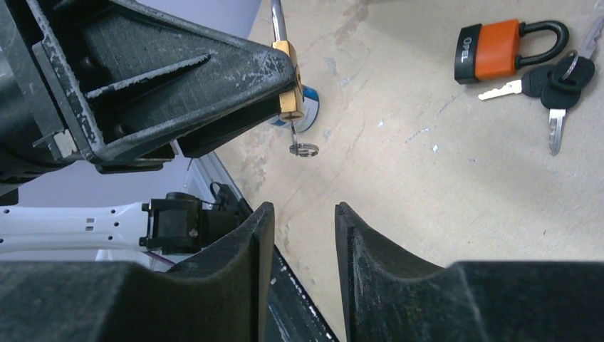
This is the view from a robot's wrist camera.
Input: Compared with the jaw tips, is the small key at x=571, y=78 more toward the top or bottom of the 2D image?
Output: top
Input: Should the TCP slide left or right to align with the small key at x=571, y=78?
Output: right
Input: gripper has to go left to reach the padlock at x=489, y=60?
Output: nope
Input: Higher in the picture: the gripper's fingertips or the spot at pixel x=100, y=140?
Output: the spot at pixel x=100, y=140
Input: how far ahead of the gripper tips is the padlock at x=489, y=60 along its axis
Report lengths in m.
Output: 0.138 m
